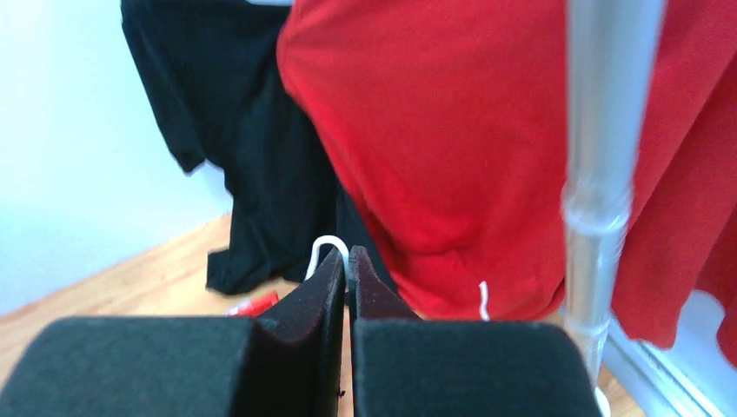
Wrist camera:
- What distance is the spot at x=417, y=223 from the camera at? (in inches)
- About 19.3 in
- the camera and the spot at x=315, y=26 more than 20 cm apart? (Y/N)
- Y
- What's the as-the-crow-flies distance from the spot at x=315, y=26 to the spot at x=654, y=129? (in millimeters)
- About 255 mm
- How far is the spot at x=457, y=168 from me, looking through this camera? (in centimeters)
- About 36.5 cm
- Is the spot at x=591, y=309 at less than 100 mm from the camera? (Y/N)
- N
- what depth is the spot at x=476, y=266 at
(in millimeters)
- About 490 mm
